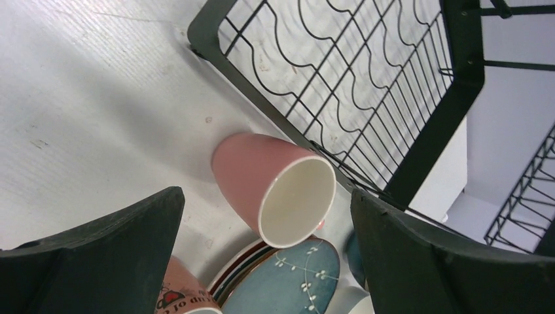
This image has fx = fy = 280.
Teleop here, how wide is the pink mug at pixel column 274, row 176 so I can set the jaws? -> Roughly 75 mm
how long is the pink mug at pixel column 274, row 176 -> Roughly 119 mm
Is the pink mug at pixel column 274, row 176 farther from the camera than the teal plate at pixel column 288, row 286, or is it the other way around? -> The teal plate
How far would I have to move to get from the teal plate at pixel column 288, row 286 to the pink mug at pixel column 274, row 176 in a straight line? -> Roughly 239 mm
